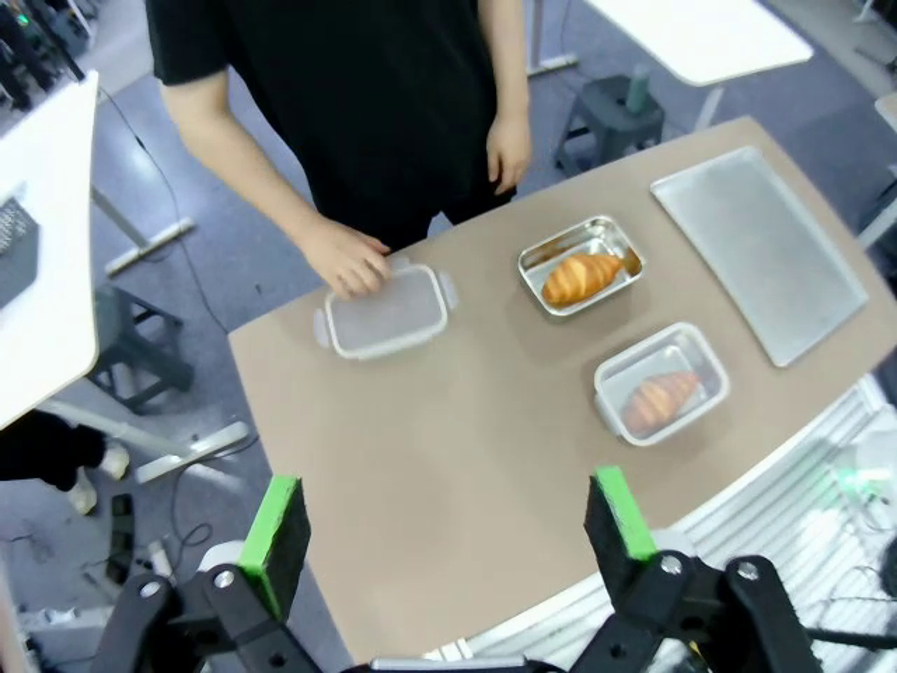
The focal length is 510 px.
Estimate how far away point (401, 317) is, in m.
0.78
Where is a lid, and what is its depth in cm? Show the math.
Location: (387, 311)
Opposite edges: (323, 346), (449, 281)
Apparent span = sqrt((449 - 323)^2 + (346 - 281)^2) = 142 px
Real span: about 22.4 cm
Depth = focal length * real span / apparent span = 510 * 22.4 / 142 = 80.5 cm
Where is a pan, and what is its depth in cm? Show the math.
Location: (624, 244)
Opposite edges: (561, 231), (599, 300)
Apparent span = sqrt((599 - 561)^2 + (300 - 231)^2) = 79 px
Real span: about 12.7 cm
Depth = focal length * real span / apparent span = 510 * 12.7 / 79 = 82.0 cm
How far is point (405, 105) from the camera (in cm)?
66.3
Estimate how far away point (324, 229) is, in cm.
70.0
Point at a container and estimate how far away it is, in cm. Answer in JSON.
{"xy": [708, 366], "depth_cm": 69.8}
